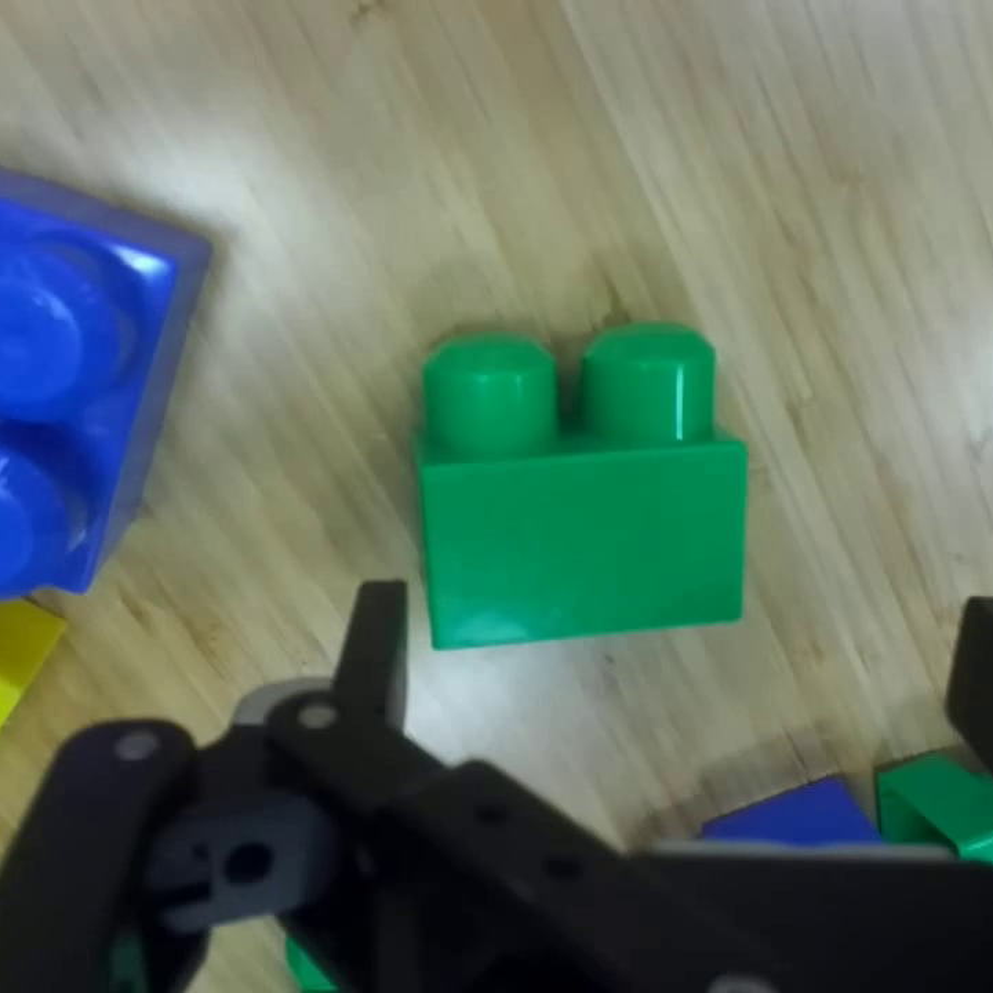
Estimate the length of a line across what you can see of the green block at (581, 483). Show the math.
True size ≈ 6.2 cm
Opposite edges: (417, 495), (748, 472)
Size in pixels = √((748 − 417)² + (495 − 472)²) = 332 px
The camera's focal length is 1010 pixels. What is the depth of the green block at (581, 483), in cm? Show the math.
Depth = focal length × true size / size in pixels = 1010 × 6.2 / 332 = 18.9 cm
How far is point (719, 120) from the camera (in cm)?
20.1
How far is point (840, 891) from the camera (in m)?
0.092
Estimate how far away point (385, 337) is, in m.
0.206
